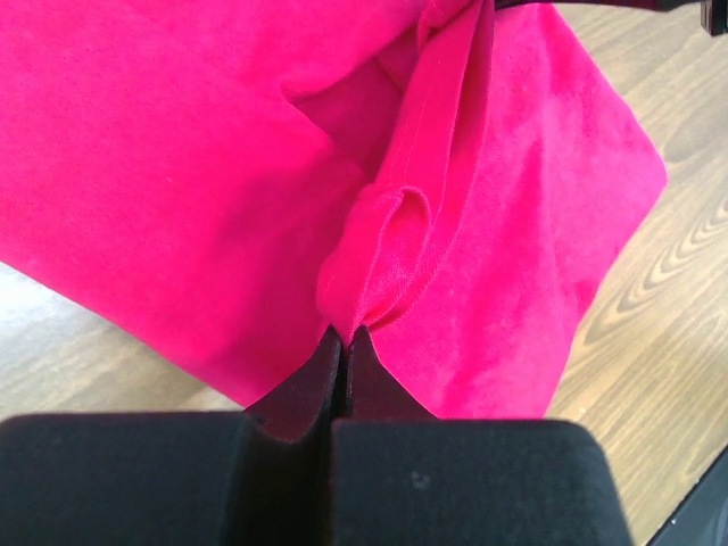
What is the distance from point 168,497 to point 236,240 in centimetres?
14.8

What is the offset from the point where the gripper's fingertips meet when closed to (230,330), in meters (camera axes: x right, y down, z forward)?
(-0.047, 0.001, 0.023)

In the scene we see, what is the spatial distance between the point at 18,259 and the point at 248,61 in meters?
0.10

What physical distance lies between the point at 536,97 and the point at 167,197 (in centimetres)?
17.6

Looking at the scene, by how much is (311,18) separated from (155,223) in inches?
3.86

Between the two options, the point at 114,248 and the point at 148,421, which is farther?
the point at 114,248

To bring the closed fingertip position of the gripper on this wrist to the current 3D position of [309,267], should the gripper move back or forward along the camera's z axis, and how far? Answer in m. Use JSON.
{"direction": "forward", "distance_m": 0.030}

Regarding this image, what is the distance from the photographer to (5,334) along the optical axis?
5.89 inches

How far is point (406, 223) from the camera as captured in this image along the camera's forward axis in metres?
0.14

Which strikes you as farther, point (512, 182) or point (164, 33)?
point (512, 182)

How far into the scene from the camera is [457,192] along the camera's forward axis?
15.6cm

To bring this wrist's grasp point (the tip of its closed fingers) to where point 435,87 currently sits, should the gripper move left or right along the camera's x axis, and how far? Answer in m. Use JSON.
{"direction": "right", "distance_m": 0.030}

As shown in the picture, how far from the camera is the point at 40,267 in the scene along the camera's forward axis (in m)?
0.15

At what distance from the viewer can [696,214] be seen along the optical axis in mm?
322

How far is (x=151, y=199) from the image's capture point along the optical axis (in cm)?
15.7

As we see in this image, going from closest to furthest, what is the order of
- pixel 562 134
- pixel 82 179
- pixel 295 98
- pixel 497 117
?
pixel 82 179, pixel 295 98, pixel 497 117, pixel 562 134

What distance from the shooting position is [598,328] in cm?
28.6

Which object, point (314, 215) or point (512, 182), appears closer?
point (314, 215)

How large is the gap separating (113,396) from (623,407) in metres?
0.31

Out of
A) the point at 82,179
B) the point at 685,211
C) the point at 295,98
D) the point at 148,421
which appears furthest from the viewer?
the point at 685,211

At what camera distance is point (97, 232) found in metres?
0.15

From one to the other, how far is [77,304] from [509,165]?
7.58 inches

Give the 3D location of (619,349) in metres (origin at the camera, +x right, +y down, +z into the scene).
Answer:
(0.170, 0.048, 0.297)

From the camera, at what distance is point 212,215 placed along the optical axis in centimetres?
16.6

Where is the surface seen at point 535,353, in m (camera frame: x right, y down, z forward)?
(0.091, 0.040, 0.240)

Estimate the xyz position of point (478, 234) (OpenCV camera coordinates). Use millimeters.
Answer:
(54, -21, 216)

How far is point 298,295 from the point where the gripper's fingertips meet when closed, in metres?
0.04
